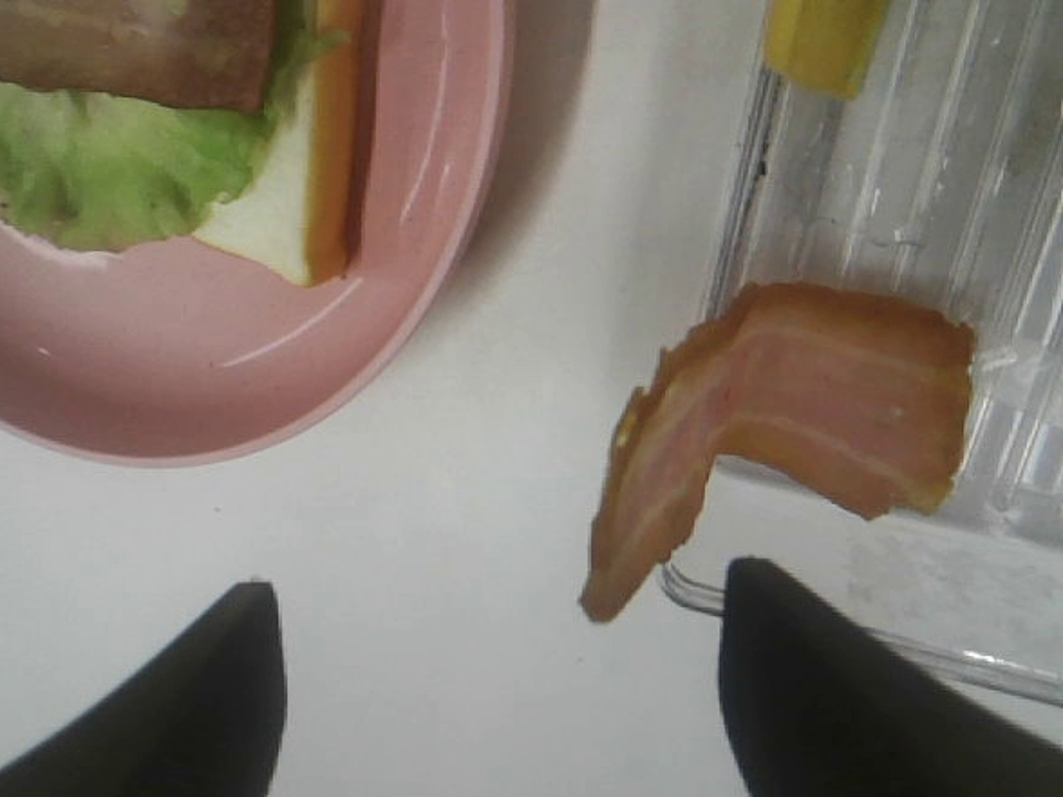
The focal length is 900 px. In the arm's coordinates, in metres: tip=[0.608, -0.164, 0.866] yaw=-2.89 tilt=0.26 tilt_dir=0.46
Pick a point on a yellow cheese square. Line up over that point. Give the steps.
Yellow cheese square: at (825, 37)
Spot straight below the gripper: (616, 363)
Offset right in the picture ≈ 0.034 m
Offset up in the picture ≈ 0.078 m
Picture right, in the arm's axes = (cos(yaw), sin(yaw)) = (cos(-2.89), sin(-2.89)) = (-0.969, -0.249)
Picture up, in the arm's axes = (-sin(yaw), cos(yaw)) = (0.249, -0.969)
Move = offset right × picture right + offset up × picture up = 0.034 × (-0.969, -0.249) + 0.078 × (0.249, -0.969) = (-0.014, -0.084) m
New position = tip + move = (0.608, -0.164) + (-0.014, -0.084) = (0.594, -0.248) m
Distance to move = √((-0.014)² + (-0.084)²) = 0.085 m
Lined up before the move (within 0.02 m)? 0.085 ≥ 0.02, so no
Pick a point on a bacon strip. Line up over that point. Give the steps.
Bacon strip: at (810, 425)
Spot straight below the gripper: (616, 363)
Offset right in the picture ≈ 0.042 m
Offset up in the picture ≈ 0.005 m (measured in the arm's xy plane; from this camera angle, the point appears below the landing spot)
Picture right, in the arm's axes = (cos(yaw), sin(yaw)) = (cos(-2.89), sin(-2.89)) = (-0.969, -0.249)
Picture up, in the arm's axes = (-sin(yaw), cos(yaw)) = (0.249, -0.969)
Move = offset right × picture right + offset up × picture up = 0.042 × (-0.969, -0.249) + 0.005 × (0.249, -0.969) = (-0.039, -0.015) m
New position = tip + move = (0.608, -0.164) + (-0.039, -0.015) = (0.569, -0.179) m
Distance to move = √((-0.039)² + (-0.015)²) = 0.042 m
Lined up before the move (within 0.02 m)? 0.042 ≥ 0.02, so no
